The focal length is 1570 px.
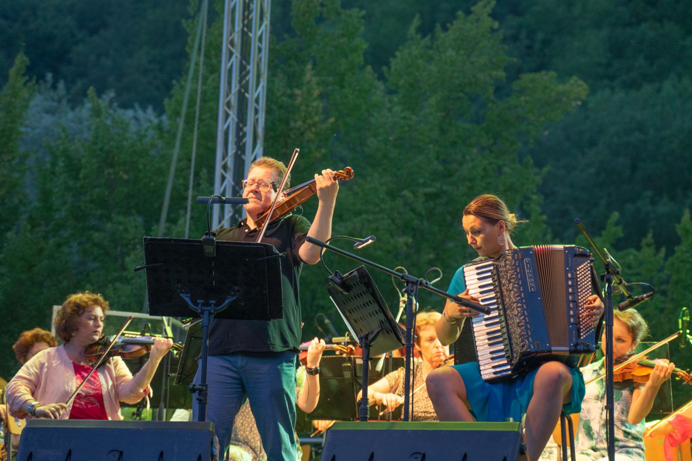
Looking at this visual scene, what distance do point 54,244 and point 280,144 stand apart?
14.8 feet

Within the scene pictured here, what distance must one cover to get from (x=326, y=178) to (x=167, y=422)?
138cm

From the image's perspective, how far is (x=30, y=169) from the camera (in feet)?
101

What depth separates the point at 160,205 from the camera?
99.7ft

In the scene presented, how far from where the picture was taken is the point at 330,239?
256 inches

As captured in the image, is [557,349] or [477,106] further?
[477,106]

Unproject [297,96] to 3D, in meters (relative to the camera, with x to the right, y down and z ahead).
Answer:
(-0.86, -2.38, 27.97)

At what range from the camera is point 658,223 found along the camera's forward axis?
33969 mm

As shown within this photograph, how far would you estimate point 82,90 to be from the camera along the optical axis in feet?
135

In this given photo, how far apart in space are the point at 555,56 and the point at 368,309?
34049mm

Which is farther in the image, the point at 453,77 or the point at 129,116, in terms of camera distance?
the point at 129,116

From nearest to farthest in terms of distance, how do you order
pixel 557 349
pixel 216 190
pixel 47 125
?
1. pixel 557 349
2. pixel 216 190
3. pixel 47 125

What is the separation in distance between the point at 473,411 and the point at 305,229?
1052 millimetres

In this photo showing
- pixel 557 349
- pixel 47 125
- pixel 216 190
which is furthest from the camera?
pixel 47 125

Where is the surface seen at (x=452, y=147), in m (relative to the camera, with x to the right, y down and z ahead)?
(2.01, -1.57, 29.72)

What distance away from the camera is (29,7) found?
41375 mm

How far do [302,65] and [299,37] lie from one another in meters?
0.79

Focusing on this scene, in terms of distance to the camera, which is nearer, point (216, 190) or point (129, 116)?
point (216, 190)

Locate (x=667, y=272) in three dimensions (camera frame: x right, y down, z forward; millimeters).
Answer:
(4859, 637, 23766)

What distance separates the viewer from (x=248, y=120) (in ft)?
47.8

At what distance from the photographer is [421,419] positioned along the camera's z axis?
30.6ft

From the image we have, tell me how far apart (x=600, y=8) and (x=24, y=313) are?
20098mm

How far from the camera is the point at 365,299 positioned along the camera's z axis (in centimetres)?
666
